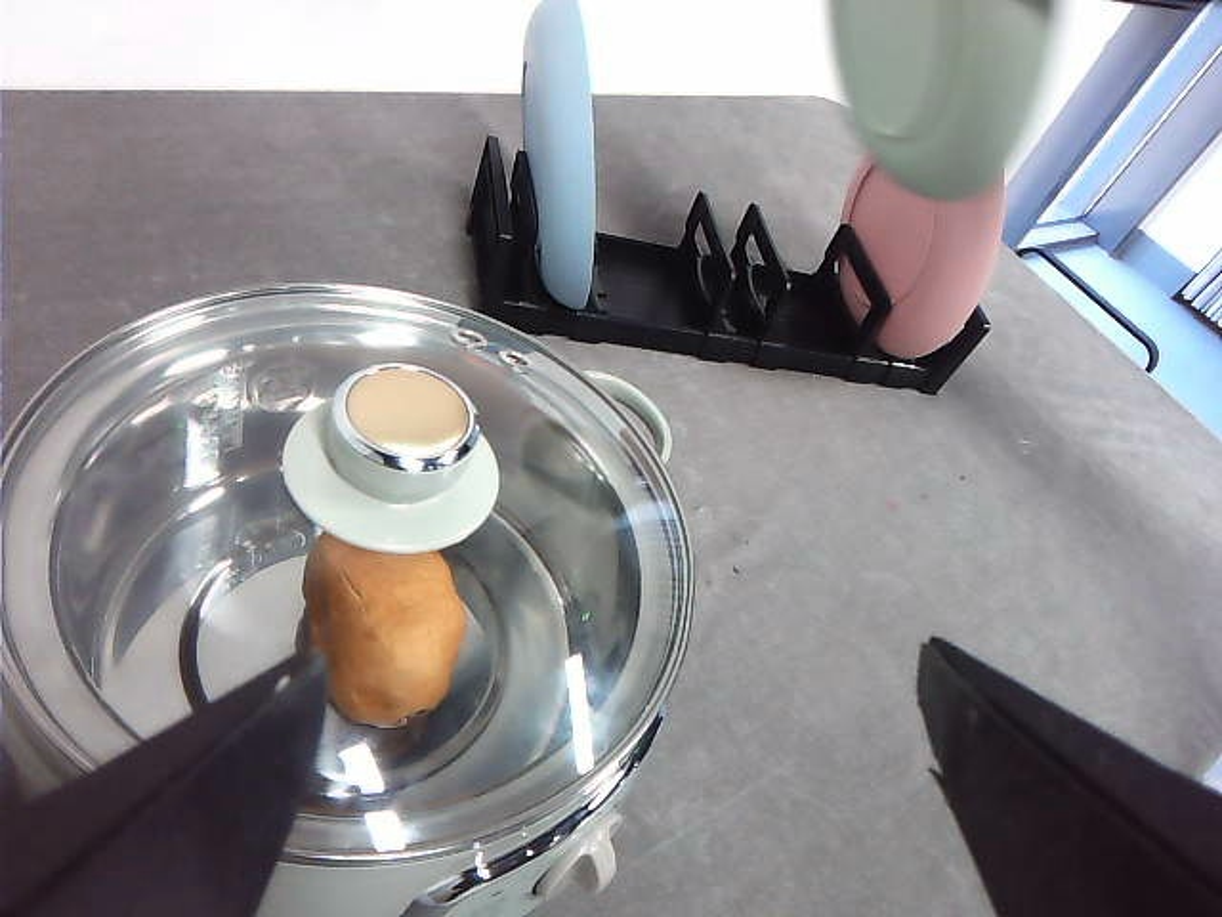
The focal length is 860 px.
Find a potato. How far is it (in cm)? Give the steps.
Position in the image: (388, 616)
Edge pixels: (310, 622), (458, 648)
Size in pixels = √((458 − 310)² + (648 − 622)²) = 150 px
True size ≈ 6.1 cm
Distance from the camera = focal length × true size / size in pixels = 860 × 6.1 / 150 = 35.0 cm
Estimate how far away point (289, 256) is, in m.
0.604
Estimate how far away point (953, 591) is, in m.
0.608
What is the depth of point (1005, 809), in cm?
10.2
